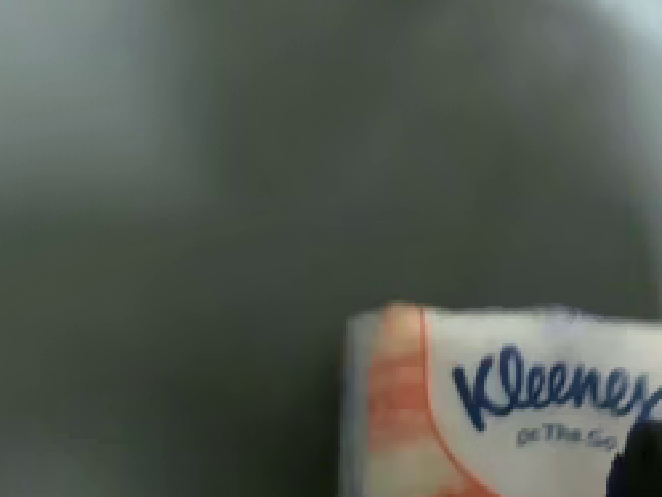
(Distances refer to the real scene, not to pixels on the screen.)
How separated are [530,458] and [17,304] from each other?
0.076 meters

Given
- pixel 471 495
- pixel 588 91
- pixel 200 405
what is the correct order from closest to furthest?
1. pixel 471 495
2. pixel 200 405
3. pixel 588 91

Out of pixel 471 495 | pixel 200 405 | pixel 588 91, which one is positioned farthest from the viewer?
pixel 588 91

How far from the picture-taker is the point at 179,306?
0.133 metres

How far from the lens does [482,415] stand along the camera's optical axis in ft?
0.365

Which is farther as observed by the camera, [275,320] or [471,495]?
[275,320]

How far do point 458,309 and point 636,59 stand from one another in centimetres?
5.6

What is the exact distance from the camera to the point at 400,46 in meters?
0.147

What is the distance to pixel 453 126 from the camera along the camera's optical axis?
0.147 m

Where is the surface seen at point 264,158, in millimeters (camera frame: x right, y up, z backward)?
(-11, 15, -139)

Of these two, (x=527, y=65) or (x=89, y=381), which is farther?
(x=527, y=65)

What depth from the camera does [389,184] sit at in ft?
0.469

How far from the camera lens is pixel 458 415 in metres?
0.111

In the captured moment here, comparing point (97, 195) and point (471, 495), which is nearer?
point (471, 495)

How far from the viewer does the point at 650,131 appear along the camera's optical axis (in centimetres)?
15.3

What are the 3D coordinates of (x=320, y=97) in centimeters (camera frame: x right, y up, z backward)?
(-0.2, 2.5, -14.3)

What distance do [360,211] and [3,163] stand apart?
57 millimetres

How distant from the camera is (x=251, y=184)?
138 millimetres

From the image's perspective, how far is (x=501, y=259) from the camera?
14.5 cm

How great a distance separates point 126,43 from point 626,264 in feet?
0.299

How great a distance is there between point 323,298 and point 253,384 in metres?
0.017

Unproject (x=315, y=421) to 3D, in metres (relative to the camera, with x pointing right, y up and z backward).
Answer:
(-0.003, -0.026, -0.134)
